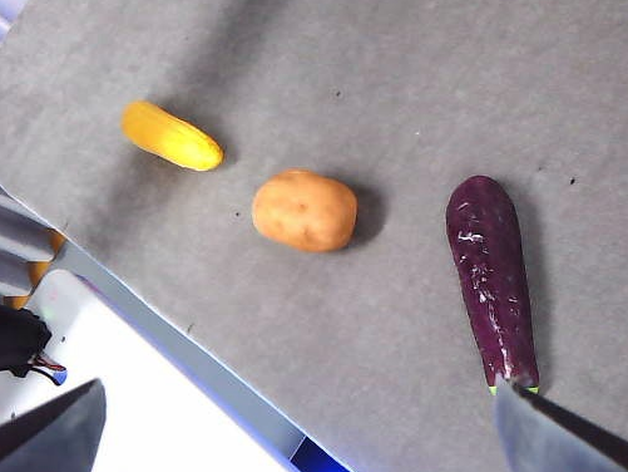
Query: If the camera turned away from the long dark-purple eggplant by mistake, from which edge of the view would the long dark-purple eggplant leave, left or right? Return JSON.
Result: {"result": "right"}
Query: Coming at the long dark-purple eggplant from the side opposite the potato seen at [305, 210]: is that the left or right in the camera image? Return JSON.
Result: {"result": "right"}
